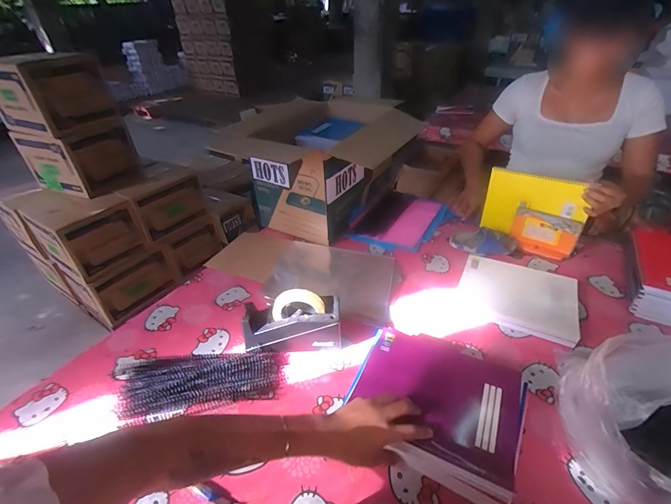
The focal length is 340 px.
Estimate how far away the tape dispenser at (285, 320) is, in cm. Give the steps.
Opposite edges: (242, 321), (339, 316)
True span ≈ 20.4 cm
Apparent span = √((339 - 242)² + (321 - 316)²) = 97 px
Distance from the camera = focal length × true span / apparent span = 340 × 20.4 / 97 = 71.5 cm
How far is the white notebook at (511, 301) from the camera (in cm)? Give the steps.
Opposite edges: (460, 277), (579, 316)
True span ≈ 29.6 cm
Apparent span = √((579 - 460)² + (316 - 277)²) = 125 px
Distance from the camera = focal length × true span / apparent span = 340 × 29.6 / 125 = 80.5 cm
